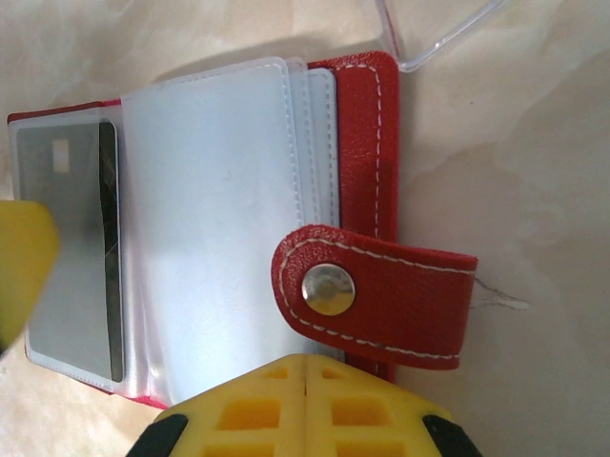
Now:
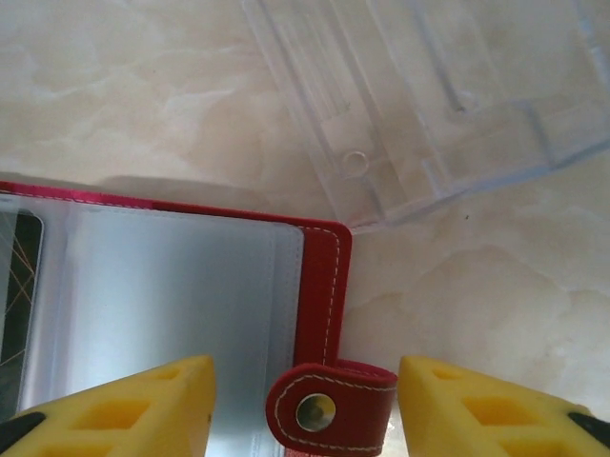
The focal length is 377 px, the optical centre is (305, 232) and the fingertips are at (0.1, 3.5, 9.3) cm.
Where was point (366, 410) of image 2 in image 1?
[408, 295]
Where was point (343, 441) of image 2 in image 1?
[374, 334]
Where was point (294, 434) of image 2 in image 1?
[307, 317]
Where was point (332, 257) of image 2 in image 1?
[372, 101]
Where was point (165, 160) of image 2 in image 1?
[203, 42]
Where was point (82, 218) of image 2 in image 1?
[124, 108]
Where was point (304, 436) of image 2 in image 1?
[319, 321]
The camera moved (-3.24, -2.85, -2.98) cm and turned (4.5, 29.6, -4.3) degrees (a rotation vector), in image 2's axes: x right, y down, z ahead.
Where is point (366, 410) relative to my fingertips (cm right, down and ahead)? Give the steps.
In image 1: (408, 295)
Lens distortion: small
Corrected for the turn = (408, 295) rotated by (-4.5, -29.6, 4.3) degrees = (203, 327)
Parallax in x = 203 - 366 = -163 px
Pixels from centre = 203 - 305 = -102 px
Depth = (focal length · move right - pixels from centre · move ahead) / parallax = (377 · (-3.24) - (-102) · (-2.98)) / (-163) = (-1221.48 - 303.96) / (-163) = -1525.44 / (-163) = 9.4 cm
Right of the camera = (x - centre x) · depth / focal length = (366 - 305) · 9.4 / 377 = 1.5 cm
Down from the camera = (y - centre y) · depth / focal length = (410 - 232) · 9.4 / 377 = 4.4 cm
From the fingertips = (right, down, depth) - fingertips = (1.5, 4.4, 9.4) - (0.1, 3.5, 9.3) = (1.4, 0.9, 0.1) cm
Between the fingers? yes
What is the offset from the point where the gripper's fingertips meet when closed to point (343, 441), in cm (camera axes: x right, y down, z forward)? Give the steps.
In image 1: (374, 334)
Lens distortion: small
Corrected for the turn = (374, 334) rotated by (-4.5, -29.6, 4.3) degrees = (163, 370)
Parallax in x = 163 - 343 = -180 px
Pixels from centre = 163 - 305 = -142 px
Depth = (focal length · move right - pixels from centre · move ahead) / parallax = (377 · (-3.24) - (-142) · (-2.98)) / (-180) = (-1221.48 - 423.16) / (-180) = -1644.64 / (-180) = 9.1 cm
Right of the camera = (x - centre x) · depth / focal length = (343 - 305) · 9.1 / 377 = 0.9 cm
Down from the camera = (y - centre y) · depth / focal length = (441 - 232) · 9.1 / 377 = 5.0 cm
From the fingertips = (right, down, depth) - fingertips = (0.9, 5.0, 9.1) - (0.1, 3.5, 9.3) = (0.8, 1.5, -0.2) cm
Between the fingers? maybe
